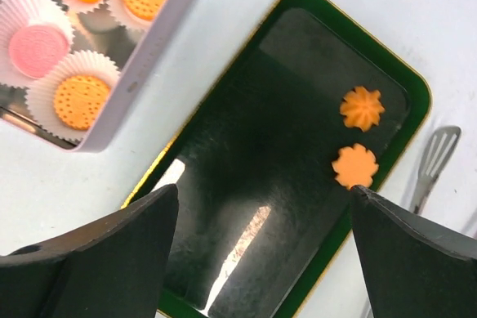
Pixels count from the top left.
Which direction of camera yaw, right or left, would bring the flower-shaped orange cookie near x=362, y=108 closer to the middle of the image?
Right

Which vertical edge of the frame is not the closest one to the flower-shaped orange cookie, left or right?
Left

